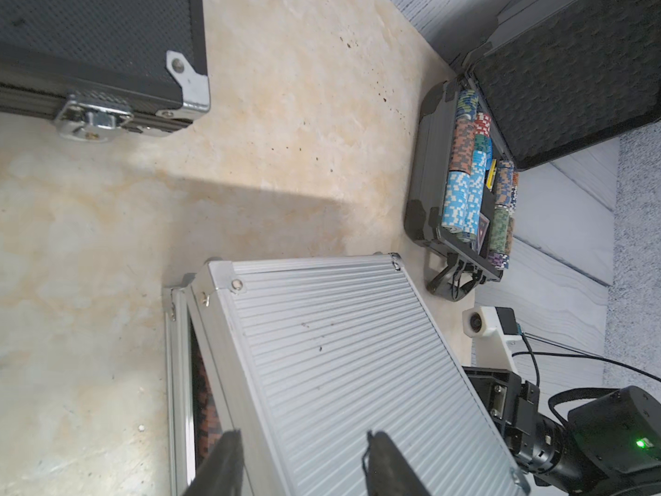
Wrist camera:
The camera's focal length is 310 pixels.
Quick one: fingertip distance to the silver latch at pixel (x=86, y=121)? Report lengths in cm. Spell it out.
fifteen centimetres
